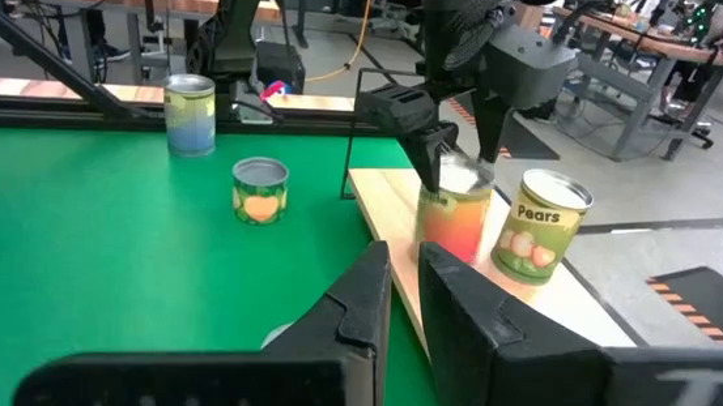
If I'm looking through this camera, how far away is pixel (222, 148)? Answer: Approx. 657 millimetres
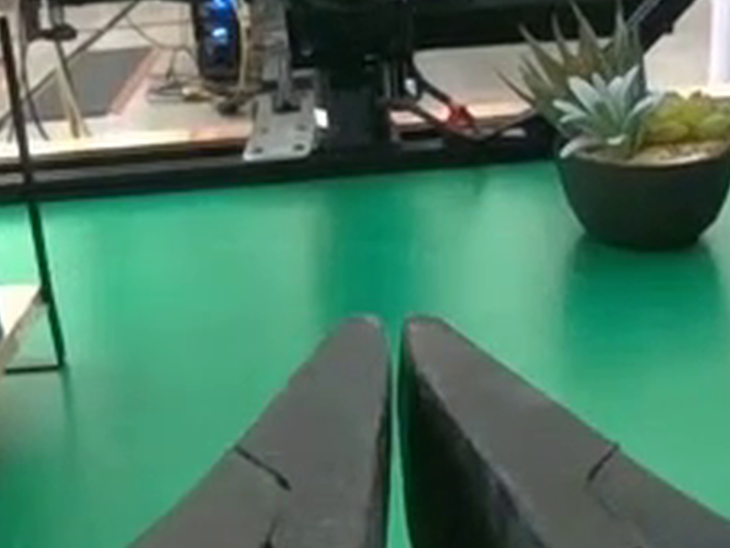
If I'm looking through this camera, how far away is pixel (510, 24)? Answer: Approx. 1094 millimetres
